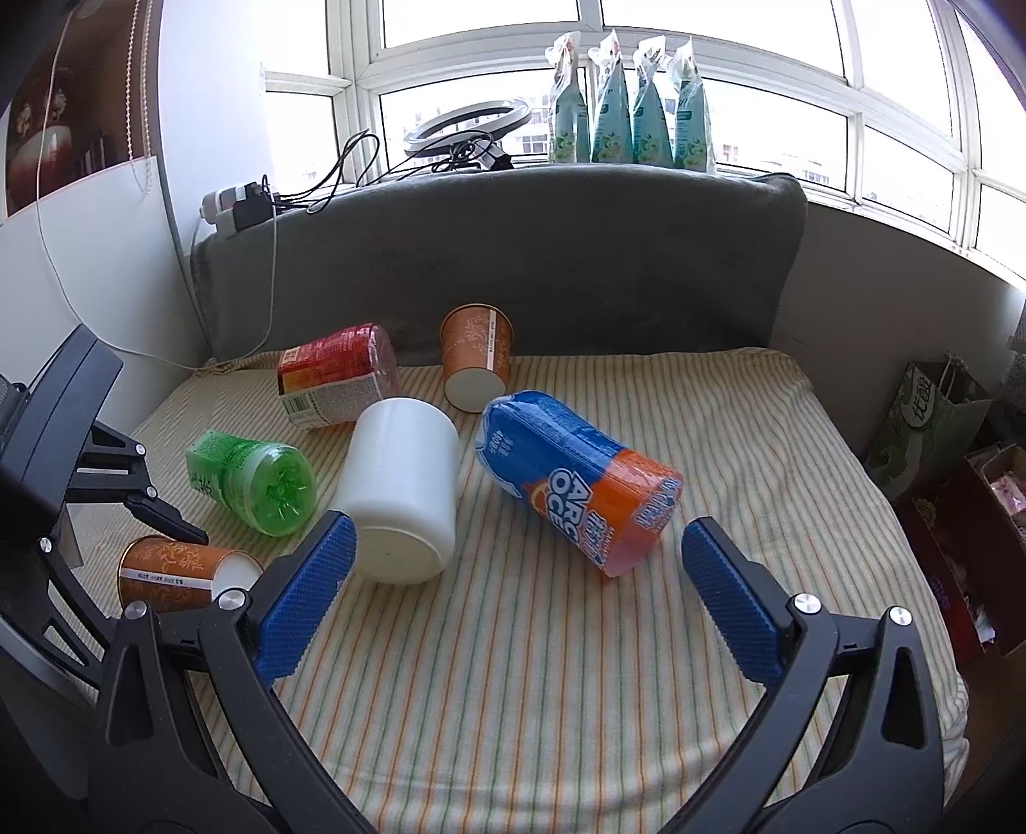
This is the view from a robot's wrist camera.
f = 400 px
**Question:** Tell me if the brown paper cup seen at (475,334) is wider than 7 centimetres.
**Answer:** no

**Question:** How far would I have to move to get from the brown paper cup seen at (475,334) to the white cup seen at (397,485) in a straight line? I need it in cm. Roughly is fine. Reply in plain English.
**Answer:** From the brown paper cup seen at (475,334) to the white cup seen at (397,485) it is 18 centimetres.

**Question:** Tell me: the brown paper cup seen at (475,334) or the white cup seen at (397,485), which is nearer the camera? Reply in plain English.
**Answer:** Depth-wise, of the brown paper cup seen at (475,334) and the white cup seen at (397,485), the nearer is the white cup.

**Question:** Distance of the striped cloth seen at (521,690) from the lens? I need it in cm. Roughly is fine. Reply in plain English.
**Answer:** The striped cloth seen at (521,690) appears at a camera distance of 15 centimetres.

